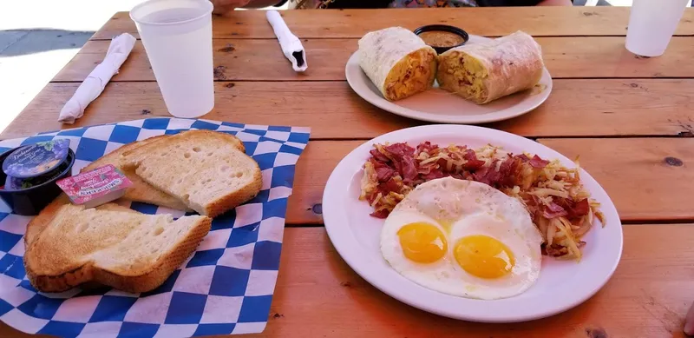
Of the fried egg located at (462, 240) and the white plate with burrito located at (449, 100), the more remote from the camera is the white plate with burrito.
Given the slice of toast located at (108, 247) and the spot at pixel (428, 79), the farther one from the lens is the spot at pixel (428, 79).
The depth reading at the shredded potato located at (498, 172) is 61.5cm.
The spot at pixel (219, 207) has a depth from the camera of 61.7cm.
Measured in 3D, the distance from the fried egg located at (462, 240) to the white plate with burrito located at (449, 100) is 29.7cm.
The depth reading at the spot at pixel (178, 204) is 63.9cm.
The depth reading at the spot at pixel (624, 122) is 76.5cm.
